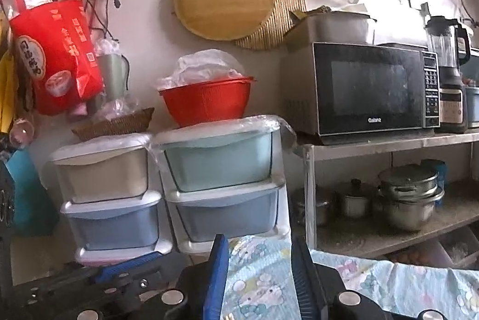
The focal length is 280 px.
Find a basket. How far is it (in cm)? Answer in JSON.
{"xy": [216, 100], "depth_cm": 71.9}
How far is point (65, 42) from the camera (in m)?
0.672
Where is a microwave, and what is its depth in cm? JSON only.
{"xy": [338, 91], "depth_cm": 72.2}
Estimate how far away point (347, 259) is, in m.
0.586
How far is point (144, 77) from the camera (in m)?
0.948
